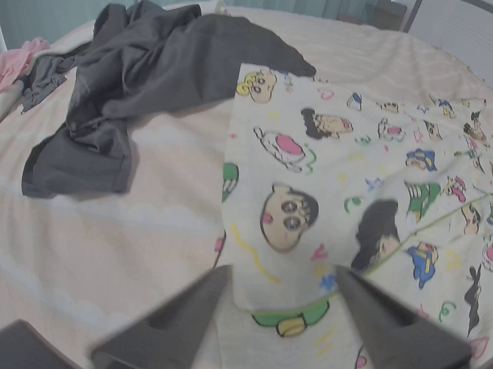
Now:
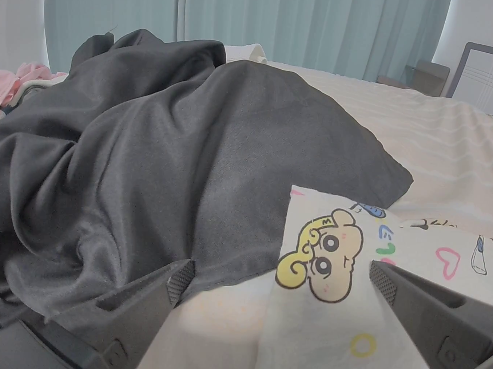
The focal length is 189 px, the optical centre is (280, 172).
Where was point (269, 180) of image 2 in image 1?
[230, 62]
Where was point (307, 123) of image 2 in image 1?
[249, 42]
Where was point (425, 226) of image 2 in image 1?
[313, 80]
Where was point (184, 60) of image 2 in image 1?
[182, 17]
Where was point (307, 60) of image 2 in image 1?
[267, 0]
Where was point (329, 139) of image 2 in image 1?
[261, 49]
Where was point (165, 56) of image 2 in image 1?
[174, 16]
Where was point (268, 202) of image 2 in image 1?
[230, 69]
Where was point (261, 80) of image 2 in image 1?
[223, 23]
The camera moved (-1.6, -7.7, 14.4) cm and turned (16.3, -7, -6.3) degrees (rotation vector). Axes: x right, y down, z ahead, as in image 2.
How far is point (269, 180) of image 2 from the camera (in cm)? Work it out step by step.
Same point in image 1: (230, 62)
Lens distortion: too large to triangulate
Estimated depth ≈ 9.5 cm
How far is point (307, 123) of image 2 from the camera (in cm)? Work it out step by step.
Same point in image 1: (249, 42)
Lens distortion: too large to triangulate
Estimated depth ≈ 13.7 cm
